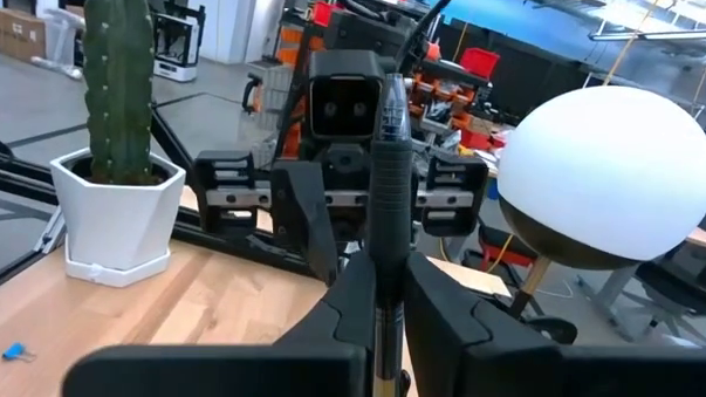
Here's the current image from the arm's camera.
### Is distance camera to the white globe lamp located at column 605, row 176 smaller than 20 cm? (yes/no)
No.

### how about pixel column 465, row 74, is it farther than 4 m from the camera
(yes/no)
No.

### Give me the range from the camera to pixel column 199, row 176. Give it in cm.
Roughly 22.7 cm.

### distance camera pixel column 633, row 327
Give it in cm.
Roughly 256.5 cm.

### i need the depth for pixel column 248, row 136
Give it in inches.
Roughly 142.2 in.

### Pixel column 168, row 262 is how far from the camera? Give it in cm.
Roughly 53.3 cm.

